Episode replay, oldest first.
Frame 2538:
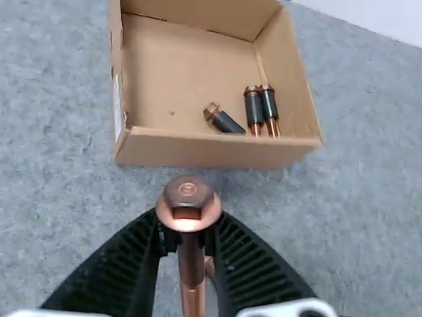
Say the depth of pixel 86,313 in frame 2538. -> 79 millimetres
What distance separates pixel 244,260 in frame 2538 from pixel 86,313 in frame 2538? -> 43 millimetres
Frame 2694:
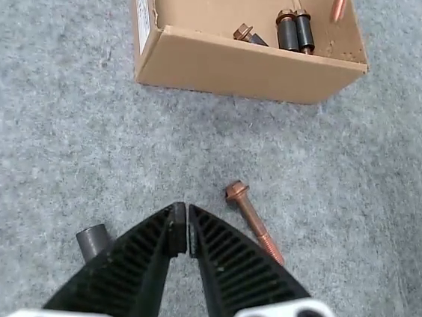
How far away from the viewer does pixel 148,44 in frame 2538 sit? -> 377 millimetres
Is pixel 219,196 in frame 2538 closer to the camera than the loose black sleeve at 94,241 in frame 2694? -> no
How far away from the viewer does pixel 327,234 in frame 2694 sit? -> 294 millimetres
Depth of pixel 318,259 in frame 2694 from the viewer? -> 283 millimetres
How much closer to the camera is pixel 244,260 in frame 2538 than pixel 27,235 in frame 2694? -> 112 millimetres
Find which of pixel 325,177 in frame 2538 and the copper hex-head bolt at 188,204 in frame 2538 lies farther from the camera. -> pixel 325,177 in frame 2538
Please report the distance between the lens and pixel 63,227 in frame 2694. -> 219 millimetres
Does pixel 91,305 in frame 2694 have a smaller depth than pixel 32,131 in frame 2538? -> yes
